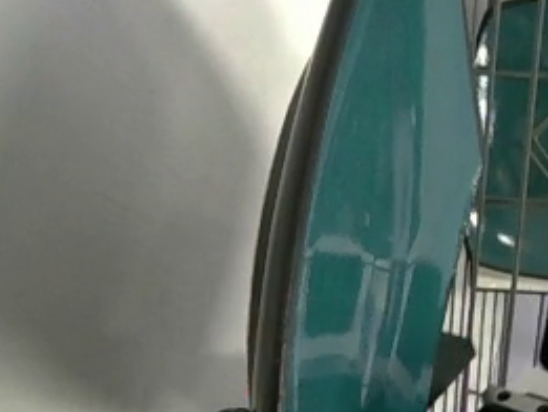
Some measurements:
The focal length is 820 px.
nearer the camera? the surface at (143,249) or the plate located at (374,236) the plate located at (374,236)
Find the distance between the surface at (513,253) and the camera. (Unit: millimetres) 537 mm
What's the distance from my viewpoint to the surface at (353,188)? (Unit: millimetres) 159 mm
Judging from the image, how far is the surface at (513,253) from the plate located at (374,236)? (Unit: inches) 16 in
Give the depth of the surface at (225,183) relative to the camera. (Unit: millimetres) 349 mm
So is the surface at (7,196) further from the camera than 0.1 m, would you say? yes
